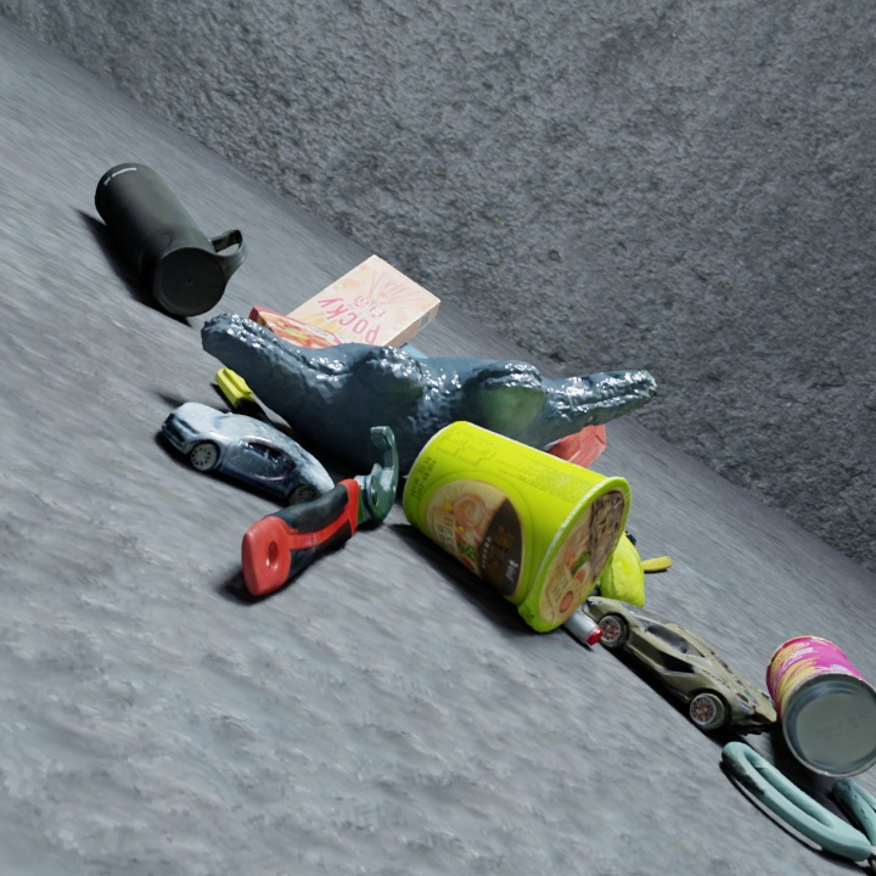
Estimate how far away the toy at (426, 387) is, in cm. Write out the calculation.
Edges: (198, 333), (656, 393)
Physical size across the line of sight ≈ 33.4 cm
Size in pixels = √((656 − 198)² + (393 − 333)²) = 462 px
Focal length ≈ 1120 px
Distance from the camera = focal length × physical size / size in pixels = 1120 × 33.4 / 462 = 81.0 cm
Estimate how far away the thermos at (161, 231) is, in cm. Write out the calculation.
Edges: (94, 196), (225, 289)
Physical size across the line of sight ≈ 14.0 cm
Size in pixels = √((225 − 94)² + (289 − 196)²) = 161 px
Distance from the camera = focal length × physical size / size in pixels = 1120 × 14.0 / 161 = 97.4 cm
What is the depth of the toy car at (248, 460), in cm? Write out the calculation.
Edges: (163, 421), (334, 486)
Physical size across the line of sight ≈ 10.4 cm
Size in pixels = √((334 − 163)² + (486 − 421)²) = 183 px
Distance from the camera = focal length × physical size / size in pixels = 1120 × 10.4 / 183 = 63.7 cm
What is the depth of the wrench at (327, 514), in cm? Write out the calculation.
Edges: (243, 582), (398, 457)
Physical size across the line of sight ≈ 11.0 cm
Size in pixels = √((398 − 243)² + (582 − 457)²) = 199 px
Distance from the camera = focal length × physical size / size in pixels = 1120 × 11.0 / 199 = 61.9 cm
